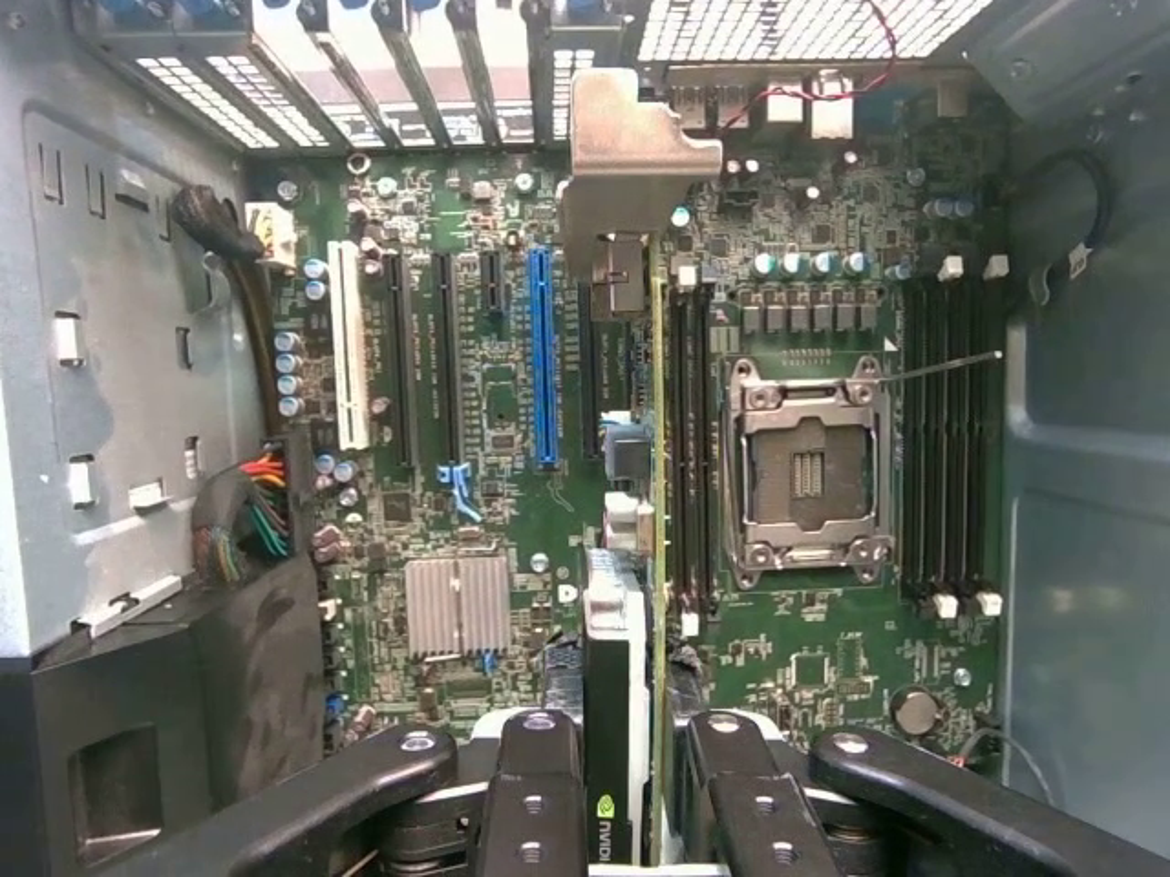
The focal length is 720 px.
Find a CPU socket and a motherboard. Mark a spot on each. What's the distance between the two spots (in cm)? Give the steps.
CPU socket: pixel (807, 443), depth ~ 31.8 cm
Motherboard: pixel (481, 415), depth ~ 31.5 cm
Gap across the image ~ 14.4 cm
Depth gap = 31.8 - 31.5 = 0.3 cm
Total distance = sqrt(gap across the image**2 + depth gap**2) = sqrt(14.4**2 + 0.3**2) = 14.4 cm
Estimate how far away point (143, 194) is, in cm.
22.7
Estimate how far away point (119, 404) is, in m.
0.211
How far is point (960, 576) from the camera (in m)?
0.325
